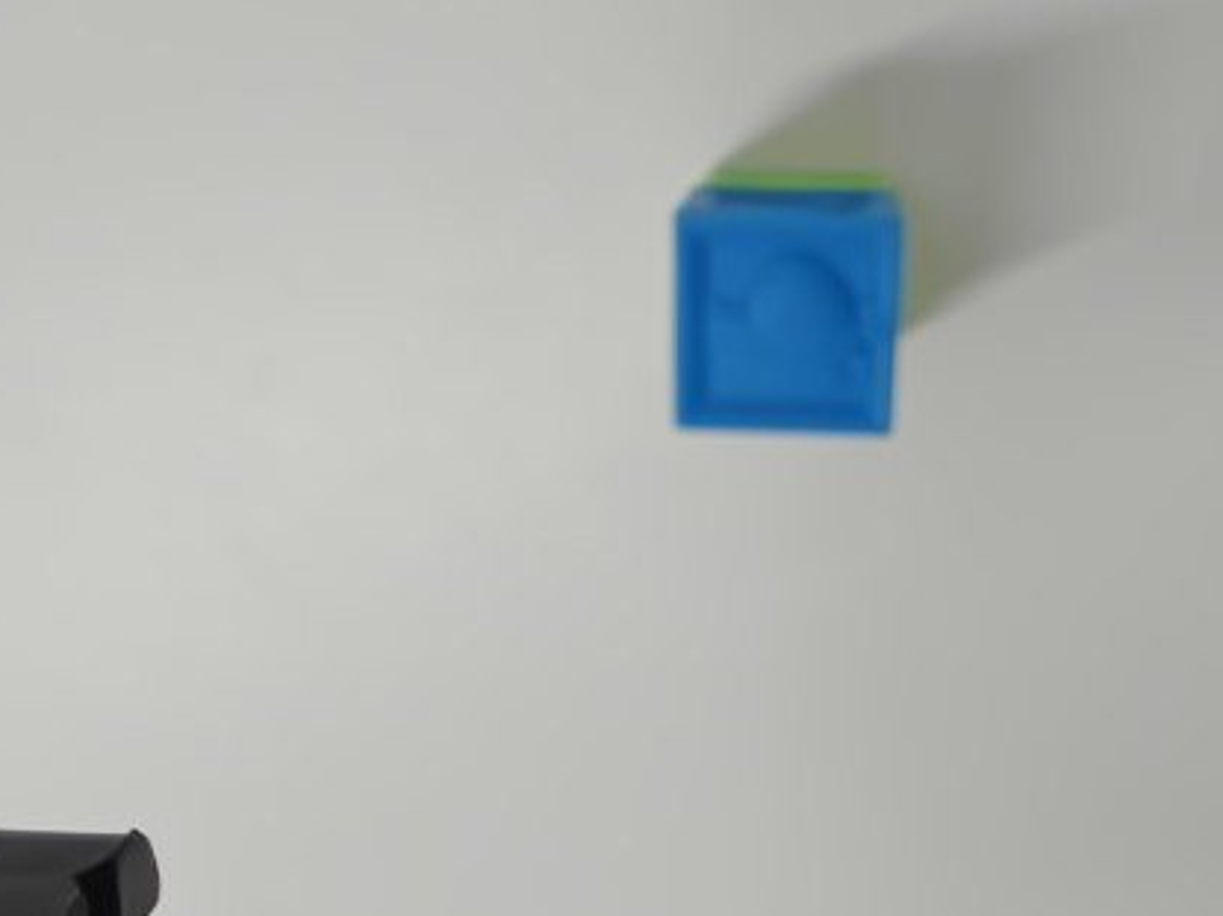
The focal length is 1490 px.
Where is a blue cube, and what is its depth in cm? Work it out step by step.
Location: (791, 275)
Endpoints: (680, 307), (898, 311)
Size in the image = sqrt((898 - 680)**2 + (311 - 307)**2) = 218 px
Physical size ~ 5.2 cm
Depth = focal length * physical size / size in the image = 1490 * 5.2 / 218 = 35.5 cm
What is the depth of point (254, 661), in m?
0.500
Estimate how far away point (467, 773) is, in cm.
51.0
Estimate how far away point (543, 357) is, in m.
0.468
